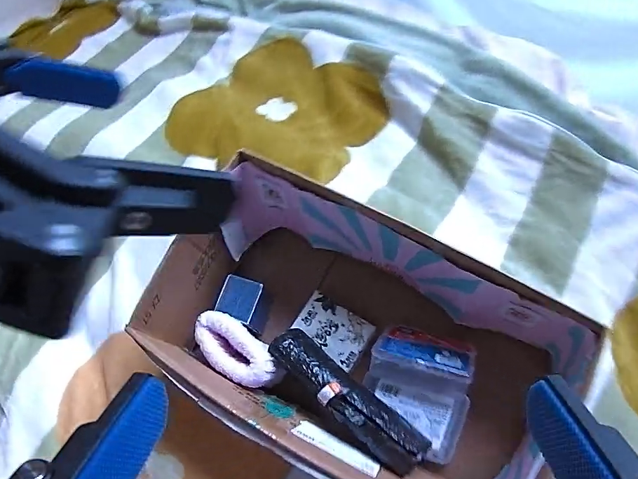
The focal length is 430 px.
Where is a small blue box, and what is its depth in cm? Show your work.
Location: (243, 299)
Endpoints: (220, 293), (268, 314)
Size in the image = √((268 - 220)² + (314 - 293)²) = 52 px
Physical size ≈ 4.4 cm
Distance = focal length × physical size / size in the image = 430 × 4.4 / 52 = 36.4 cm
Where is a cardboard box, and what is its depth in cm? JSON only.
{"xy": [294, 235], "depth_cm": 39.5}
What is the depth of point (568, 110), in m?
0.441
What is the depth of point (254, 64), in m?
0.536
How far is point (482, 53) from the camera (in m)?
0.488
